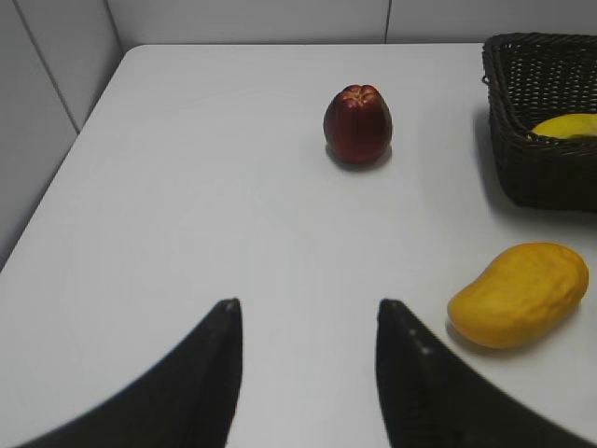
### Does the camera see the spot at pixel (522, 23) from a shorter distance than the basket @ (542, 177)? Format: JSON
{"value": false}

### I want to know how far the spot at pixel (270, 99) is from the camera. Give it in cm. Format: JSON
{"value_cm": 61.7}

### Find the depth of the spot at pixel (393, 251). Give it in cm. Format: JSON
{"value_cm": 44.0}

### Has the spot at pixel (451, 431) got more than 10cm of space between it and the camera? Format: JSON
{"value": false}

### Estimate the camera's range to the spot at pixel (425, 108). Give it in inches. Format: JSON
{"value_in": 23.7}

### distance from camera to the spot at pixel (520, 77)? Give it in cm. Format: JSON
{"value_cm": 54.7}

